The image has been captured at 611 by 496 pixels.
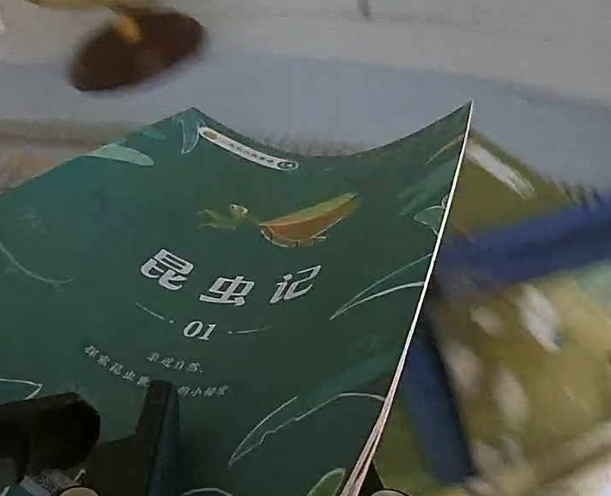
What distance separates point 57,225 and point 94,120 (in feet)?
0.931

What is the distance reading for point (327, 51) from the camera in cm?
44.5

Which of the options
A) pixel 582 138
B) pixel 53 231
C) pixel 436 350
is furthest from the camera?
pixel 582 138

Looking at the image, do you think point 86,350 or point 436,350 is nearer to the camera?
point 86,350

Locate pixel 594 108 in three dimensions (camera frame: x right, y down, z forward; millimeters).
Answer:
(227, -107, 360)

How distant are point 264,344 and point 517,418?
0.434ft

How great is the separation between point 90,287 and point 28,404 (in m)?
0.054

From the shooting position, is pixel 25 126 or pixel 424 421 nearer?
pixel 424 421

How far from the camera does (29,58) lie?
1.740 feet

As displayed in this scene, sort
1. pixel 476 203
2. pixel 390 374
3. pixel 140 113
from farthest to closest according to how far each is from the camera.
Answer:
pixel 140 113 > pixel 476 203 > pixel 390 374

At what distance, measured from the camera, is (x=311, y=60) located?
1.422 feet

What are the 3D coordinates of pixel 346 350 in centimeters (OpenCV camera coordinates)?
(0.9, 2.3, 11.8)

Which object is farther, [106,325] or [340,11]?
[340,11]

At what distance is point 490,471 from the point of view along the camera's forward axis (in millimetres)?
190

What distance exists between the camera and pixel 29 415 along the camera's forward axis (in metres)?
0.101

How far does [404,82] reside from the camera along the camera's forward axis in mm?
398

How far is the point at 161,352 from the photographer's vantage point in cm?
13.8

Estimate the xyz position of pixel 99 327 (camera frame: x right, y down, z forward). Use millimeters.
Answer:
(-58, 23, 142)

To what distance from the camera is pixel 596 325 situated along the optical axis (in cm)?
22.6

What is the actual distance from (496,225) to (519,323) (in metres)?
0.074

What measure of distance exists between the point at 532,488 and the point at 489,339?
72 millimetres

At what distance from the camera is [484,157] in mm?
328
